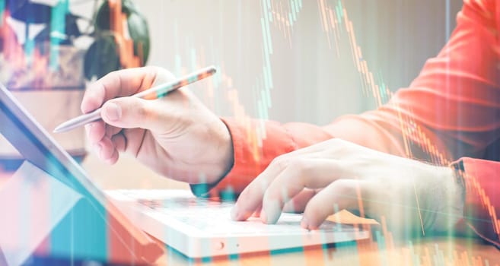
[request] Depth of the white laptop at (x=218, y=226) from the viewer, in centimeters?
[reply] 63.1 centimeters
